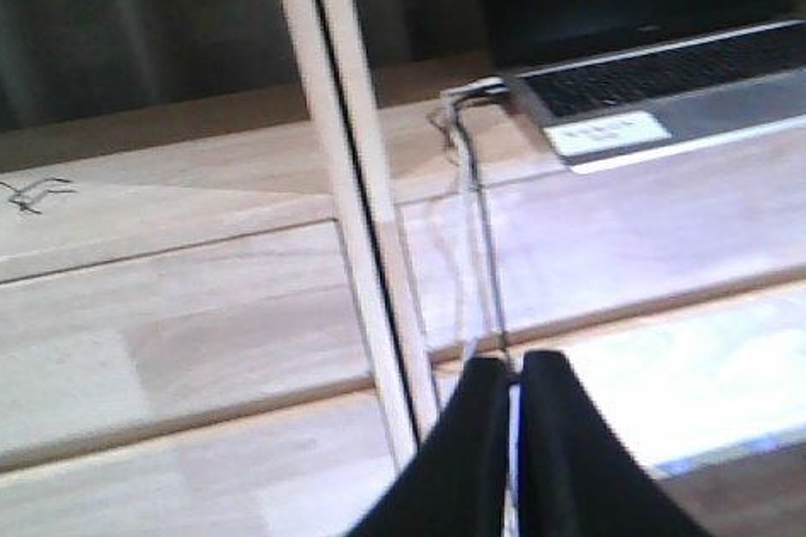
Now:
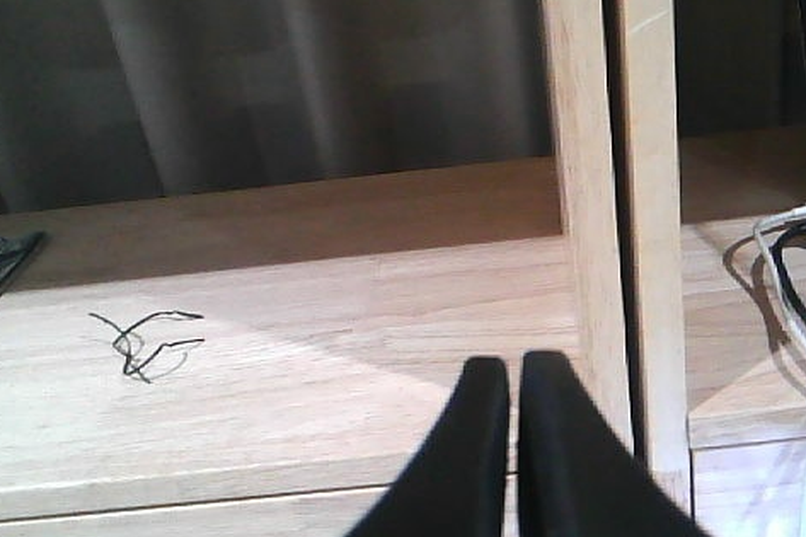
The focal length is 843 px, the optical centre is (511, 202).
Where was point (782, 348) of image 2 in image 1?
[451, 150]
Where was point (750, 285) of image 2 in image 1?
[442, 127]
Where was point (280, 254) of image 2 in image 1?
[124, 149]
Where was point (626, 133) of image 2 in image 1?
[324, 8]
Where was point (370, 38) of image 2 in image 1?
[180, 3]
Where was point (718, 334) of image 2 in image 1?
[415, 149]
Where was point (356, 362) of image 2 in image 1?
[185, 188]
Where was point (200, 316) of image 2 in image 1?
[70, 180]
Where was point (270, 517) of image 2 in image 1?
[135, 272]
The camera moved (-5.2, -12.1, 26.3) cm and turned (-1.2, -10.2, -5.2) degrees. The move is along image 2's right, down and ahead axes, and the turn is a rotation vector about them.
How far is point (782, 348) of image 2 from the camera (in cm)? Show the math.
In image 1: (451, 150)
Lens distortion: small
With the camera's turn undone = (451, 150) rotated by (1.2, 10.2, 5.2) degrees = (607, 134)
Parallax in y = 134 - 348 = -214 px
Pixels from centre = 134 - 202 = -68 px
Depth = (focal length * move down - pixels from centre * move ahead) / parallax = (843 * (-12.1) - (-68) * 26.3) / (-214) = (-10200.3 - (-1788.4)) / (-214) = -8411.9 / (-214) = 39.3 cm
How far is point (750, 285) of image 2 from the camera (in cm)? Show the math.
In image 1: (442, 127)
Lens distortion: small
With the camera's turn undone = (442, 127) rotated by (1.2, 10.2, 5.2) degrees = (600, 110)
Parallax in y = 110 - 285 = -175 px
Pixels from centre = 110 - 202 = -92 px
Depth = (focal length * move down - pixels from centre * move ahead) / parallax = (843 * (-12.1) - (-92) * 26.3) / (-175) = (-10200.3 - (-2419.6)) / (-175) = -7780.7 / (-175) = 44.5 cm
